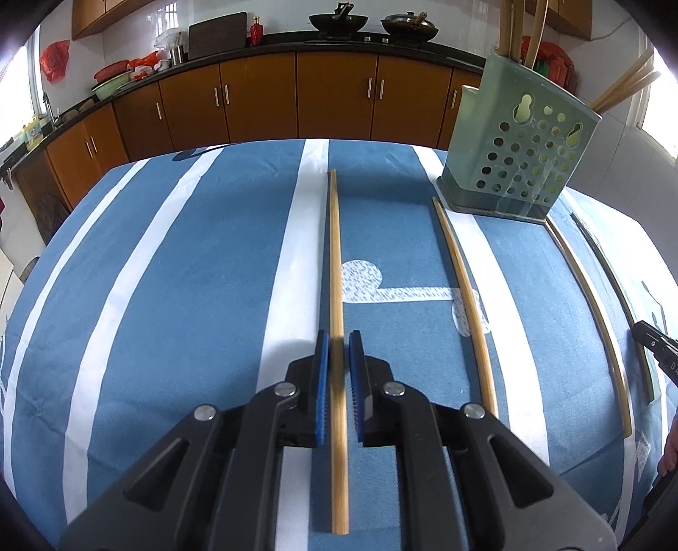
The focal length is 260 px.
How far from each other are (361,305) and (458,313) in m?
0.060

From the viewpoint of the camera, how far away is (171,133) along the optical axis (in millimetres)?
1089

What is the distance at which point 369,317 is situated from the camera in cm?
14.2

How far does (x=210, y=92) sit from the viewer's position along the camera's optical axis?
948 millimetres

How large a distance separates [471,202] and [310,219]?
5.62 inches

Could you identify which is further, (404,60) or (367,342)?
(404,60)

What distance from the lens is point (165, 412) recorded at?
0.098 meters

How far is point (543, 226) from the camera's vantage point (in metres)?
0.214

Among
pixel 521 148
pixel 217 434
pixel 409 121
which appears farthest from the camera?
pixel 409 121

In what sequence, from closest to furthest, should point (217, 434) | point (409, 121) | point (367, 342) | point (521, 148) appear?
point (217, 434) < point (367, 342) < point (521, 148) < point (409, 121)

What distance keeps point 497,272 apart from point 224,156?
0.302m

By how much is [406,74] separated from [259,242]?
126.8 centimetres

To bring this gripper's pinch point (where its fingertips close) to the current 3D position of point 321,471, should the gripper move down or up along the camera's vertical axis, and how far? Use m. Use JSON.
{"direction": "down", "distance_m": 0.050}

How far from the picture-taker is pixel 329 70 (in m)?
0.933

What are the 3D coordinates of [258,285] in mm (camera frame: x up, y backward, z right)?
(-5, -152, -48)

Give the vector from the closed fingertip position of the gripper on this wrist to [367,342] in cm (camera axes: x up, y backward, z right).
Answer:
(0.1, -0.2, 1.6)

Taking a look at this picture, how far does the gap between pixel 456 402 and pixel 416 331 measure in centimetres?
4.6

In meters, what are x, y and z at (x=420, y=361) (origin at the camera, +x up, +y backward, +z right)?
(-0.044, -0.126, 0.043)

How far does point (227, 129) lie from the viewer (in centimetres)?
113.0

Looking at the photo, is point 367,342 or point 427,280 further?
point 427,280

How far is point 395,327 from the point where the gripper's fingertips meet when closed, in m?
0.033

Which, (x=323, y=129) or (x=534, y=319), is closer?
(x=534, y=319)

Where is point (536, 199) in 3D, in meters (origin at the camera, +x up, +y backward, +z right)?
(0.076, -0.193, 0.195)

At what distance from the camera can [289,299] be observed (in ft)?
0.482

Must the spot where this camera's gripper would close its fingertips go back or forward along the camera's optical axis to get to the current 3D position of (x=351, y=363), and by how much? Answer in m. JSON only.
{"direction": "back", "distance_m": 0.036}

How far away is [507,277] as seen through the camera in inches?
6.48

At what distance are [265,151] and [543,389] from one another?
1.104 ft
